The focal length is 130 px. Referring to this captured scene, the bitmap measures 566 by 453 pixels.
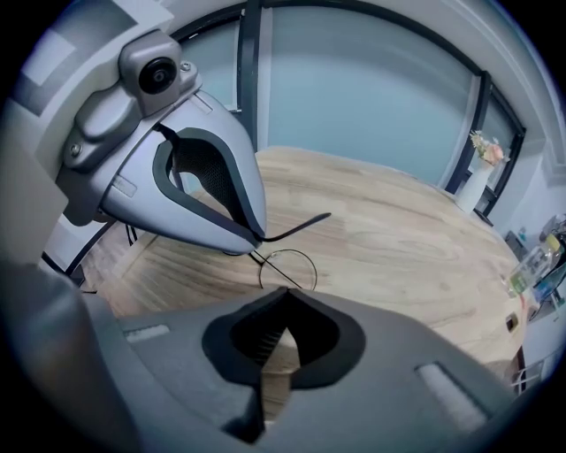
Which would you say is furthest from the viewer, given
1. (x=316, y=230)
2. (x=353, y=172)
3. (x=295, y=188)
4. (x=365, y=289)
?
(x=353, y=172)

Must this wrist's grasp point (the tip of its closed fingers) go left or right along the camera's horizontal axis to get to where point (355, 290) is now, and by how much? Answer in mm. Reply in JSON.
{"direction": "right", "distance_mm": 73}

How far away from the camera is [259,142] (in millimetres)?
833

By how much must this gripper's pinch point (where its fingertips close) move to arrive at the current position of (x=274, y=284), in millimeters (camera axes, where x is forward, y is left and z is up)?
(12, 4, -6)

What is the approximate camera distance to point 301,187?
264mm

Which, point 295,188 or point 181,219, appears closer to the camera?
point 181,219

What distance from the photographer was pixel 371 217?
0.668 feet

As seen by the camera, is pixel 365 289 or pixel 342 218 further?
pixel 342 218

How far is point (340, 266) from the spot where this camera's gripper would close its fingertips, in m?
0.069

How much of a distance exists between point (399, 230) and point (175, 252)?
319 millimetres

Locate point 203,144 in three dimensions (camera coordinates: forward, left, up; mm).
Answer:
(68, 51, 48)

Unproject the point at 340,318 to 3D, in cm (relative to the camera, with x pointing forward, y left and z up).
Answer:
(6.0, -2.9, -5.2)

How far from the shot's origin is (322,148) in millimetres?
810

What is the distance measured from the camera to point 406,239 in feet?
0.550

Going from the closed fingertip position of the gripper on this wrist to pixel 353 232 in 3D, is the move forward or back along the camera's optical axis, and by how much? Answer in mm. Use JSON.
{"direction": "forward", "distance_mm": 68}

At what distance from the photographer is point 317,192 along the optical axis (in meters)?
0.251

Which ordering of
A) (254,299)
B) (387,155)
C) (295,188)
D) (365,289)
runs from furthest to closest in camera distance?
(387,155), (295,188), (365,289), (254,299)

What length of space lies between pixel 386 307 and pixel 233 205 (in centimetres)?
16.6

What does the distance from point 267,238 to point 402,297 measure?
16.6 cm

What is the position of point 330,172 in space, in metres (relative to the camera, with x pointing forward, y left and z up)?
(0.350, -0.122, 0.140)

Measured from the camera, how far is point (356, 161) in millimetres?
506

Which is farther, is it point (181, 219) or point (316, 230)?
point (316, 230)

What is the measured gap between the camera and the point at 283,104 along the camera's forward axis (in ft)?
2.197

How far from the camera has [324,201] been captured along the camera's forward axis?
228mm

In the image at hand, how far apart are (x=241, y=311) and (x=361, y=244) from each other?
15.3 cm

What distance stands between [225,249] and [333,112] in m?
0.945

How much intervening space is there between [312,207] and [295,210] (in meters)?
0.030
